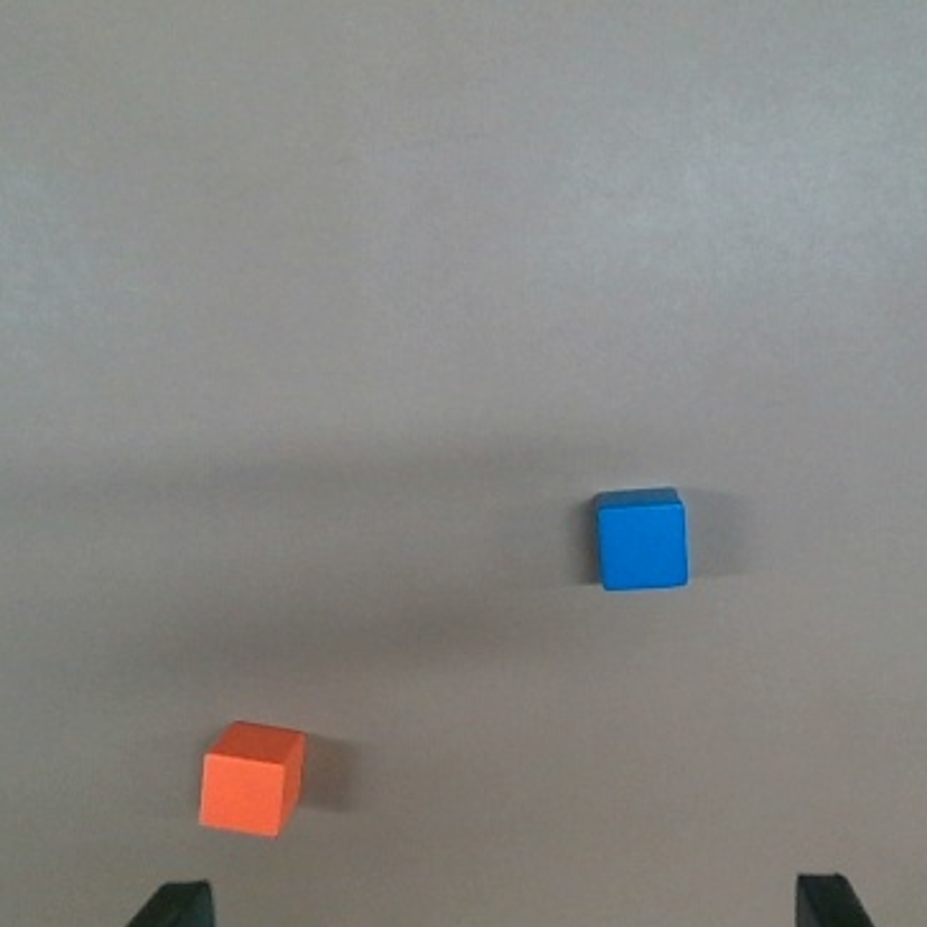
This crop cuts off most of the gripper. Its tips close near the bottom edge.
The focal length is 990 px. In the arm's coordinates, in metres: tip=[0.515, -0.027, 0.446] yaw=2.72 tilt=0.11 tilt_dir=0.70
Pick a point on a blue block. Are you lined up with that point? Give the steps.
Blue block: at (643, 543)
Going straight down, the gripper lands at: (582, 472)
Error right in the image ≈ 0.036 m
Error up in the image ≈ -0.033 m
Image right, in the arm's axes = (cos(yaw), sin(yaw)) = (cos(2.72), sin(2.72)) = (-0.912, 0.409)
Image up, in the arm's axes = (-sin(yaw), cos(yaw)) = (-0.409, -0.912)
Move = error right × image right + error up × image up = 0.036 × (-0.912, 0.409) + (-0.033) × (-0.409, -0.912) = (-0.019, 0.045) m
Target = tip + move = (0.515, -0.027) + (-0.019, 0.045) = (0.496, 0.018) m
Distance to move = √((-0.019)² + 0.045²) = 0.049 m
Lined up (within 0.02 m)? 0.049 ≥ 0.02, so no
